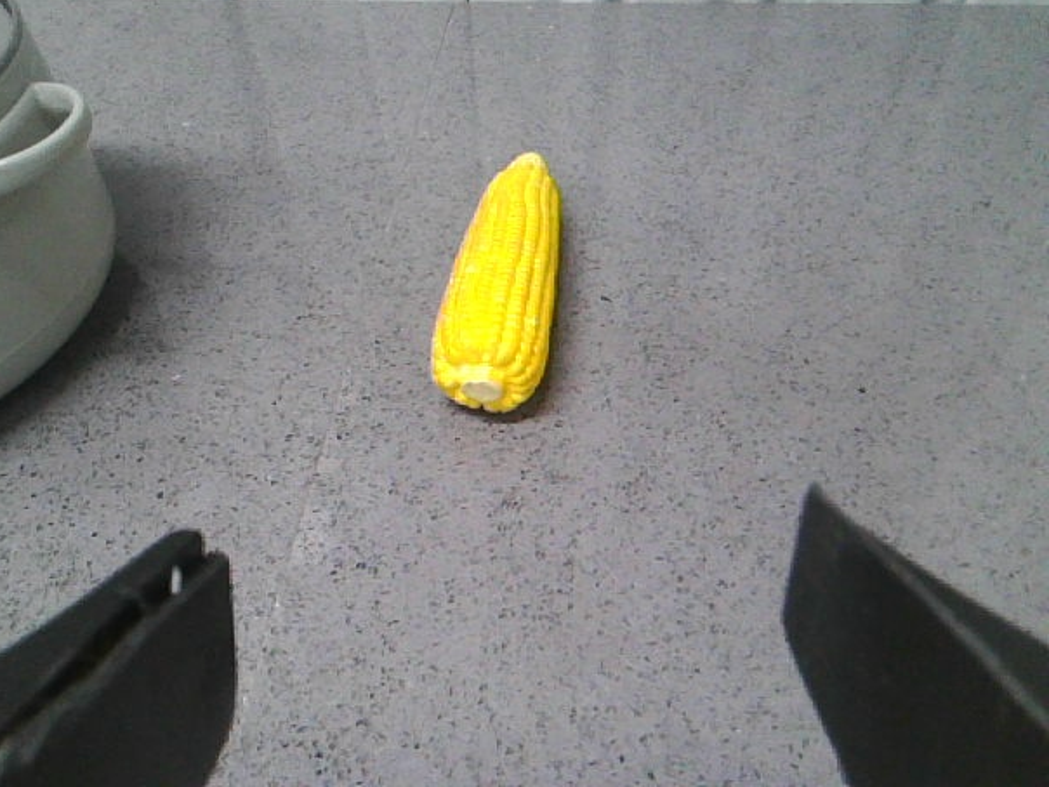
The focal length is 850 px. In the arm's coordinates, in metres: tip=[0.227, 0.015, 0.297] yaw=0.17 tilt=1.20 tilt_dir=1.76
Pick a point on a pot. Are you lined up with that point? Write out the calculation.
Pot: at (25, 204)
Where the gripper would land if lowered vertically: below the picture
Error right in the picture ≈ -0.199 m
Error up in the picture ≈ 0.236 m
Picture right, in the arm's axes = (cos(yaw), sin(yaw)) = (cos(0.17), sin(0.17)) = (0.986, 0.169)
Picture up, in the arm's axes = (-sin(yaw), cos(yaw)) = (-0.169, 0.986)
Move = error right × picture right + error up × picture up = -0.199 × (0.986, 0.169) + 0.236 × (-0.169, 0.986) = (-0.236, 0.199) m
Goal = tip + move = (0.227, 0.015) + (-0.236, 0.199) = (-0.009, 0.214) m
Length of the move = √((-0.236)² + 0.199²) = 0.309 m
Lined up (within 0.02 m)? 0.309 ≥ 0.02, so no
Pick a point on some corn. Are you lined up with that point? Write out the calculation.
Corn: at (490, 336)
Where the gripper would land if lowered vertically: below the picture
Error right in the picture ≈ -0.012 m
Error up in the picture ≈ 0.205 m
Picture right, in the arm's axes = (cos(yaw), sin(yaw)) = (cos(0.17), sin(0.17)) = (0.986, 0.169)
Picture up, in the arm's axes = (-sin(yaw), cos(yaw)) = (-0.169, 0.986)
Move = error right × picture right + error up × picture up = -0.012 × (0.986, 0.169) + 0.205 × (-0.169, 0.986) = (-0.046, 0.200) m
Goal = tip + move = (0.227, 0.015) + (-0.046, 0.200) = (0.181, 0.215) m
Length of the move = √((-0.046)² + 0.200²) = 0.205 m
Lined up (within 0.02 m)? 0.205 ≥ 0.02, so no
